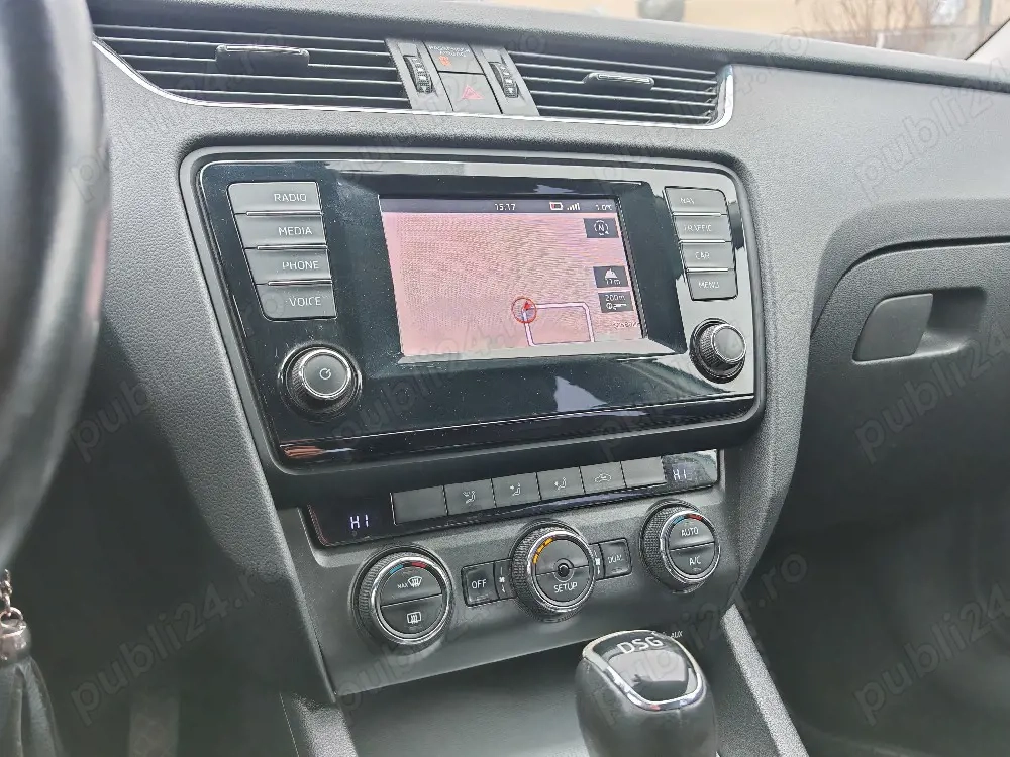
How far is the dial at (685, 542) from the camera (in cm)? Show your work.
Edge pixels: (681, 504), (682, 591)
Physical span ≈ 4.4 cm
Apparent span = √((682 − 681)² + (591 − 504)²) = 87 px
Focal length ≈ 790 px
Depth = focal length × physical span ÷ apparent span = 790 × 4.4 ÷ 87 = 40.0 cm
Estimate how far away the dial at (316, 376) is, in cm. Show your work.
Edge pixels: (282, 380), (359, 380)
Physical span ≈ 3.2 cm
Apparent span = 359 − 282 = 77 px
Depth = focal length × physical span ÷ apparent span = 790 × 3.2 ÷ 77 = 32.8 cm
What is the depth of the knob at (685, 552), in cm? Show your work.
Edge pixels: (681, 504), (682, 591)
Physical span ≈ 4.4 cm
Apparent span = √((682 − 681)² + (591 − 504)²) = 87 px
Depth = focal length × physical span ÷ apparent span = 790 × 4.4 ÷ 87 = 40.0 cm
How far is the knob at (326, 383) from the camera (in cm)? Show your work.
Edge pixels: (284, 380), (359, 380)
Physical span ≈ 3.1 cm
Apparent span = 359 − 284 = 75 px
Depth = focal length × physical span ÷ apparent span = 790 × 3.1 ÷ 75 = 32.7 cm
